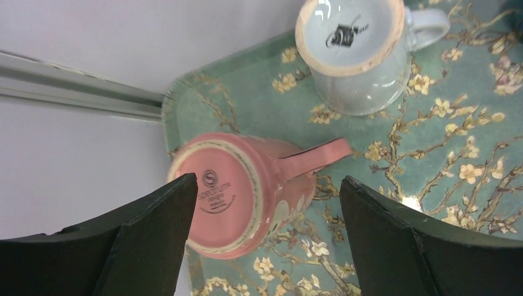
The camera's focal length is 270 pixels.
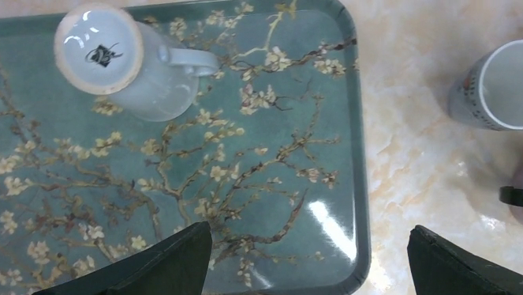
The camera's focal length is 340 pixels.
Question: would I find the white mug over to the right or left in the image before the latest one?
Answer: Right.

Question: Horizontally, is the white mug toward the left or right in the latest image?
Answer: Left.

